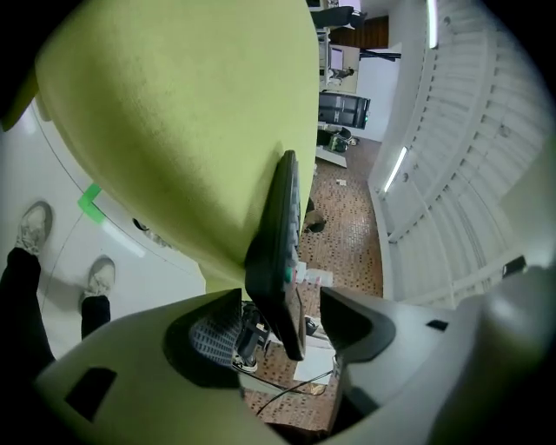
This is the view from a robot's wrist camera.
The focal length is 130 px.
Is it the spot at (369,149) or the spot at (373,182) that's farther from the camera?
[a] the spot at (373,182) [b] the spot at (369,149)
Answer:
[b]
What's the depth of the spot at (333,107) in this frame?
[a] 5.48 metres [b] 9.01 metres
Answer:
[a]
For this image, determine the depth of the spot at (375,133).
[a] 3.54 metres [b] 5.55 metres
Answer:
[b]
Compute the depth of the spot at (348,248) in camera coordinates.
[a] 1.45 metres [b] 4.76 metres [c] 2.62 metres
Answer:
[c]
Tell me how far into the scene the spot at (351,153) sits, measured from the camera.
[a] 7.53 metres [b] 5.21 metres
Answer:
[b]
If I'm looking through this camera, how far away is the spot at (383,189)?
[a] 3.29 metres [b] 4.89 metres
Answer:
[a]
